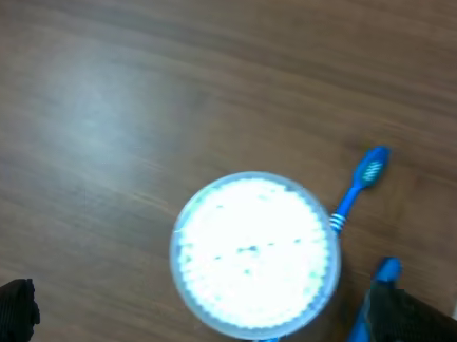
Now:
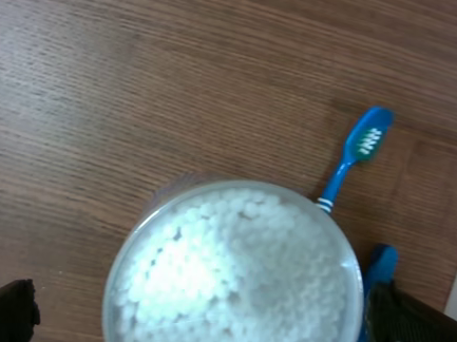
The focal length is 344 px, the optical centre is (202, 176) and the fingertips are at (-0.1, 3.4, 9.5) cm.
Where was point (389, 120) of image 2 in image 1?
[388, 156]
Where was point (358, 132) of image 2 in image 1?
[364, 164]
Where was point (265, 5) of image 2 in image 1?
[294, 74]
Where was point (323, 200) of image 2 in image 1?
[336, 215]
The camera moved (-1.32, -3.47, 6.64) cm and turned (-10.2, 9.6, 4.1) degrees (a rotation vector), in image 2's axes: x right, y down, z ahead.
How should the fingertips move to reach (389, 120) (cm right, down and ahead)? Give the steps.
Same point in image 1: (388, 156)
Lens distortion: small
Corrected for the turn = (388, 156) rotated by (10.2, -9.6, -4.1) degrees = (319, 86)
Disparity in x = 319 − 389 = -70 px
Pixels from centre = 319 − 202 = 117 px
Depth = (focal length × move right − pixels from centre × move ahead) ÷ disparity = (344 × (-1.32) − 117 × 6.64) ÷ (-70) = (-454.08 − 776.88) ÷ (-70) = -1230.96 ÷ (-70) = 17.6 cm
Right of the camera = (x − centre x) × depth ÷ focal length = (389 − 202) × 17.6 ÷ 344 = 9.6 cm
Down from the camera = (y − centre y) × depth ÷ focal length = (120 − 176) × 17.6 ÷ 344 = -2.9 cm
Offset = (right, down, depth) − fingertips = (9.6, -2.9, 17.6) − (-0.1, 3.4, 9.5) = (9.7, -6.3, 8.1) cm
Is that point where the fingertips would close? no
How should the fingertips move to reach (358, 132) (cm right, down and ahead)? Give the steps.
Same point in image 1: (364, 164)
Lens distortion: small
Corrected for the turn = (364, 164) rotated by (10.2, -9.6, -4.1) degrees = (298, 95)
Disparity in x = 298 − 358 = -60 px
Pixels from centre = 298 − 202 = 96 px
Depth = (focal length × move right − pixels from centre × move ahead) ÷ disparity = (344 × (-1.32) − 96 × 6.64) ÷ (-60) = (-454.08 − 637.44) ÷ (-60) = -1091.52 ÷ (-60) = 18.2 cm
Right of the camera = (x − centre x) × depth ÷ focal length = (358 − 202) × 18.2 ÷ 344 = 8.3 cm
Down from the camera = (y − centre y) × depth ÷ focal length = (132 − 176) × 18.2 ÷ 344 = -2.3 cm
Offset = (right, down, depth) − fingertips = (8.3, -2.3, 18.2) − (-0.1, 3.4, 9.5) = (8.4, -5.7, 8.7) cm
Is that point where the fingertips would close? no
